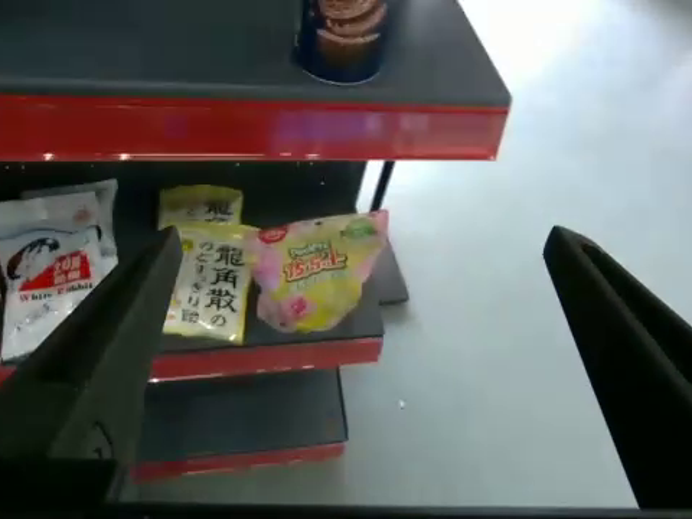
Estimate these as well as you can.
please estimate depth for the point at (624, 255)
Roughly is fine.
~162 centimeters.
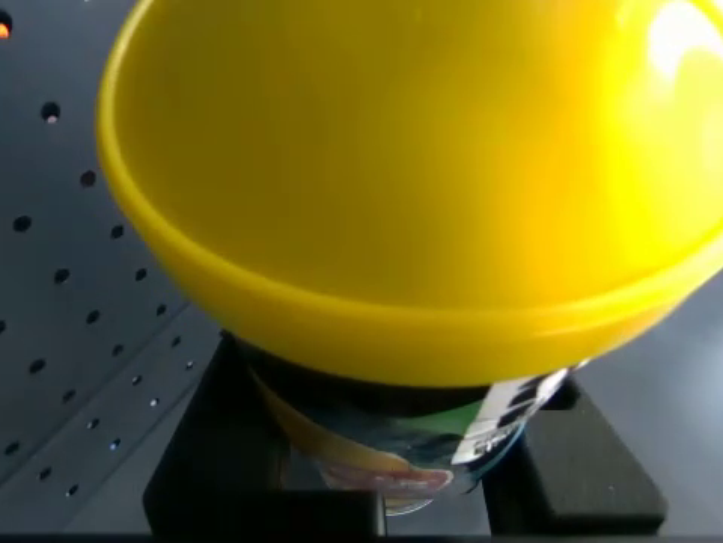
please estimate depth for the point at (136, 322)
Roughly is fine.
~21 centimeters.
